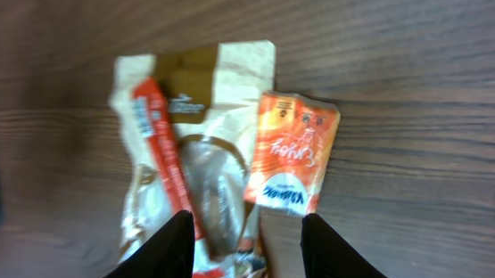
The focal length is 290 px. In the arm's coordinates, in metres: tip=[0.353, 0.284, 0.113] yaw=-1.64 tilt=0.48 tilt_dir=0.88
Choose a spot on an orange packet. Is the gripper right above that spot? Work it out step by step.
Orange packet: pixel (298, 122)
Spot straight below the gripper: (310, 156)
Error right in the image ≈ -0.008 m
Error up in the image ≈ 0.022 m
Image right, in the arm's axes = (cos(yaw), sin(yaw)) = (cos(-1.64), sin(-1.64)) = (-0.069, -0.998)
Image up, in the arm's axes = (-sin(yaw), cos(yaw)) = (0.998, -0.069)
Move = error right * image right + error up * image up = -0.008 * (-0.069, -0.998) + 0.022 * (0.998, -0.069) = (0.023, 0.006) m
New position = tip + move = (0.353, 0.284) + (0.023, 0.006) = (0.376, 0.290) m
Distance to move = sqrt(0.023^2 + 0.006^2) = 0.024 m
Lined up (within 0.02 m)? 0.024 >= 0.02, so no
